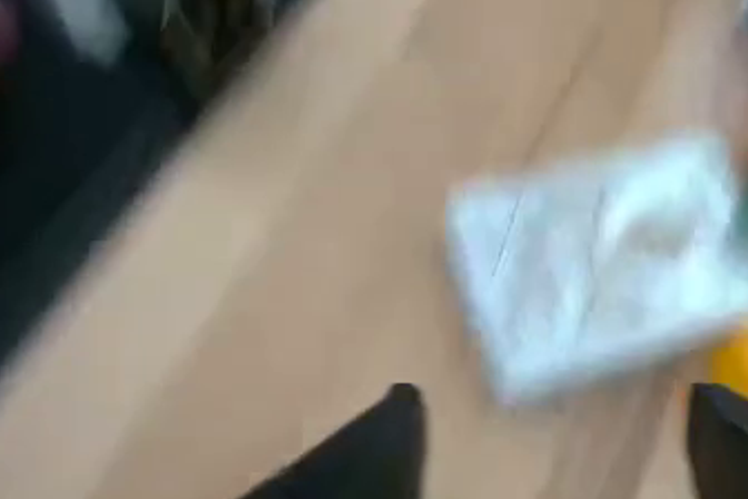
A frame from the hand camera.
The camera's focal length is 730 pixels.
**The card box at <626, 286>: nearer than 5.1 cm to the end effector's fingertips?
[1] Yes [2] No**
[2]

